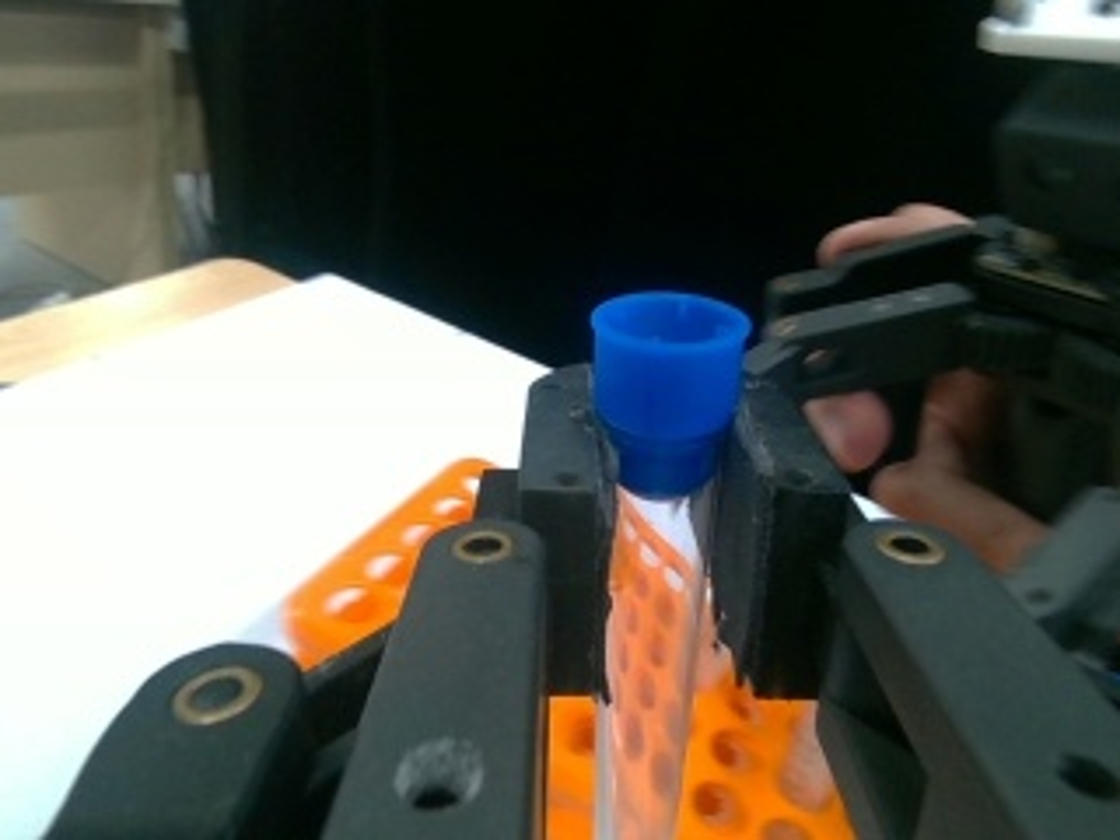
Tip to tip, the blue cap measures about 2.6 cm.
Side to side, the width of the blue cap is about 1.7 cm.
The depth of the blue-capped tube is 9.6 cm.
